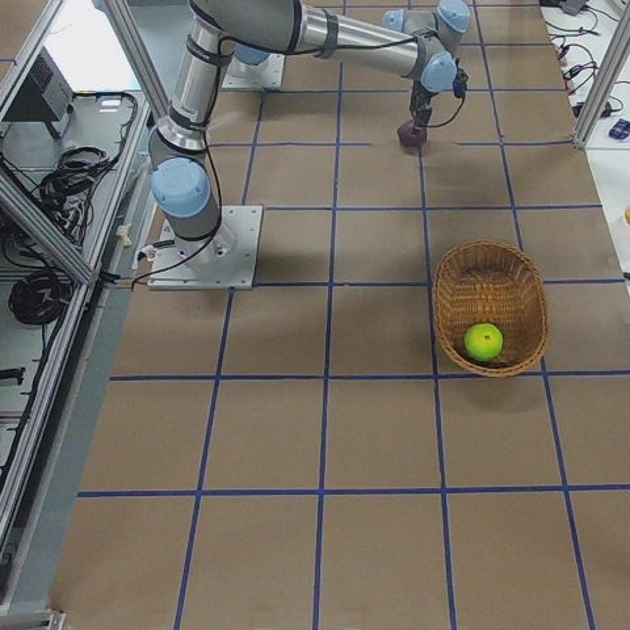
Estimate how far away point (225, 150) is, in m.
1.40
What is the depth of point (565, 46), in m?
1.72
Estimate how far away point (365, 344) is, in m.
1.10
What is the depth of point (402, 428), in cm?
100.5
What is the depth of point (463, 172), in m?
1.38
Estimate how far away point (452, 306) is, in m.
1.12
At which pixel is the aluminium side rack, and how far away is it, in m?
(51, 169), 2.261 m
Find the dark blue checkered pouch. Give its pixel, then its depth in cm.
(621, 129), 152.7 cm
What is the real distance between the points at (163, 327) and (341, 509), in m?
0.58
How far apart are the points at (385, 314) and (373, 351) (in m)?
0.10
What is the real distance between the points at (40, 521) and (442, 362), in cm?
156.7
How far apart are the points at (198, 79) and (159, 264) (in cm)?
45.3
